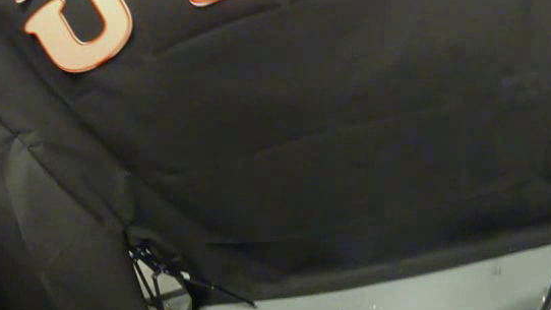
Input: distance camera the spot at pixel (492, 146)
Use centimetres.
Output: 80.1cm
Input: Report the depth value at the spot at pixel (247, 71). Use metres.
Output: 0.773m
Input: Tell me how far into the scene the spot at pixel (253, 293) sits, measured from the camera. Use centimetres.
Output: 112.2cm
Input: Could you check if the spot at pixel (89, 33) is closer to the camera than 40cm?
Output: No
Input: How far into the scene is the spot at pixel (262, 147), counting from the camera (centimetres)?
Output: 86.8cm
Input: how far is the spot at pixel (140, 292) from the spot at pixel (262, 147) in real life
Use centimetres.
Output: 76.6cm
